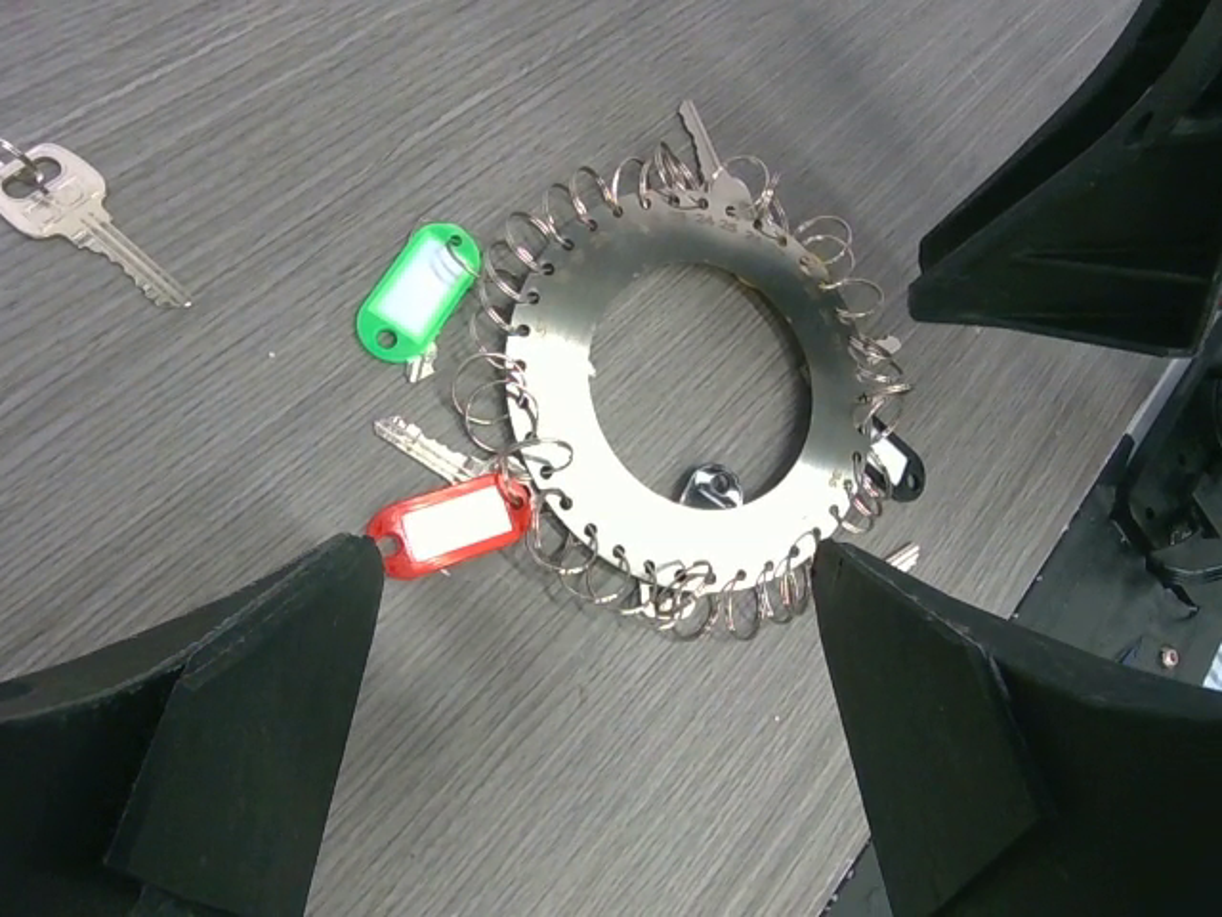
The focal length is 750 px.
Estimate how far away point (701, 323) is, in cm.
26.7
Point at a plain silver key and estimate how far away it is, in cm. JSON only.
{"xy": [86, 211], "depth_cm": 19.4}
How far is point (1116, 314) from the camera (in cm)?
22.0
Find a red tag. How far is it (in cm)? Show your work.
Position in the image: (451, 528)
Edge pixels: (395, 544), (531, 500)
Span in pixels = √((531 - 395)² + (544 - 500)²) = 143 px
True span ≈ 4.2 cm
Distance = focal length · true span / span in pixels = 750 · 4.2 / 143 = 22.0 cm
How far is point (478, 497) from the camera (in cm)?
22.1
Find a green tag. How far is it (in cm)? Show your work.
Position in the image: (421, 287)
Edge pixels: (386, 271), (450, 313)
Span in pixels = √((450 - 386)² + (313 - 271)²) = 77 px
True span ≈ 2.2 cm
Distance = focal length · true span / span in pixels = 750 · 2.2 / 77 = 21.4 cm
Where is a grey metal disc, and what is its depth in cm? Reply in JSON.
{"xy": [573, 383], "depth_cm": 23.9}
